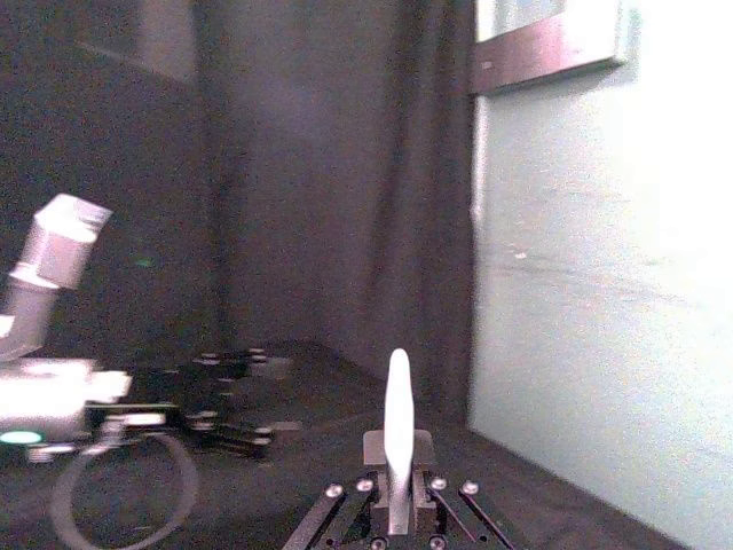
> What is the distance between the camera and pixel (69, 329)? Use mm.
693mm
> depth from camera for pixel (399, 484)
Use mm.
139mm
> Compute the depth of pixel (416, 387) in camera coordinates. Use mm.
909mm
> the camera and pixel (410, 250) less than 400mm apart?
no
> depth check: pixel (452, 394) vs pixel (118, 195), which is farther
pixel (452, 394)
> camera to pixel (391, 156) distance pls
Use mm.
824mm
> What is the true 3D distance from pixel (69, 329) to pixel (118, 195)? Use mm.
223mm
